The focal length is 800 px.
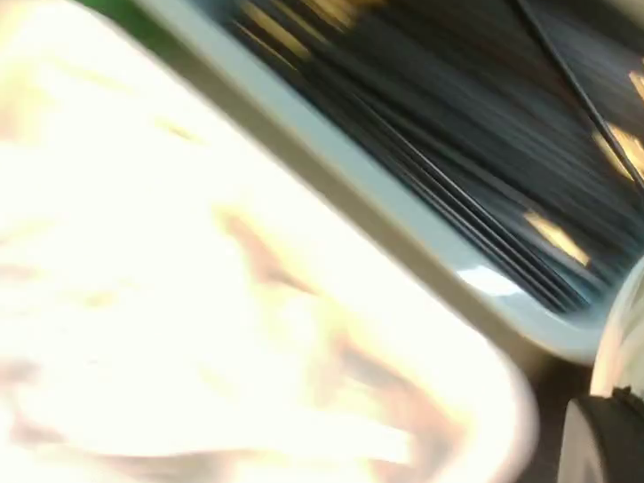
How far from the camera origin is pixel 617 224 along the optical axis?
1.401ft

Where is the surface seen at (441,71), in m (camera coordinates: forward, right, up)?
(0.481, 0.072, 0.102)

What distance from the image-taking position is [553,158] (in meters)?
0.450

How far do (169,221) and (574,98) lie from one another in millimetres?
240

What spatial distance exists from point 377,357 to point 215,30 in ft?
0.599

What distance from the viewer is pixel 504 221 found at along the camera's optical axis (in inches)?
17.28

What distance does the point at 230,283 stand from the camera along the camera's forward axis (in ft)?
1.306

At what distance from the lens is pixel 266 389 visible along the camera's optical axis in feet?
1.266

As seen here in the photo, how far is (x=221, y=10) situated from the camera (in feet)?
1.567

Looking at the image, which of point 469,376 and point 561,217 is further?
point 561,217

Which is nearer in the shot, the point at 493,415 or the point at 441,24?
the point at 493,415

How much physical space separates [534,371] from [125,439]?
209mm

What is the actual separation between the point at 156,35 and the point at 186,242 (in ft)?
0.423

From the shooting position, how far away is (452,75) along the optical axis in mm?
479

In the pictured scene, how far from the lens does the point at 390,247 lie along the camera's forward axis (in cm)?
38.2

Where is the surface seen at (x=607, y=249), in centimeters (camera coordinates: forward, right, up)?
(42.2, 15.1, -0.4)

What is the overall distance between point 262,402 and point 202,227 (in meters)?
0.092

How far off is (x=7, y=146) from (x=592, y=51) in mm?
327

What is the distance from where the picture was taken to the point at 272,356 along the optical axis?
1.289 feet

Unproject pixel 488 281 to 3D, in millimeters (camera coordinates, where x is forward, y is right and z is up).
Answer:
(350, 73, -18)
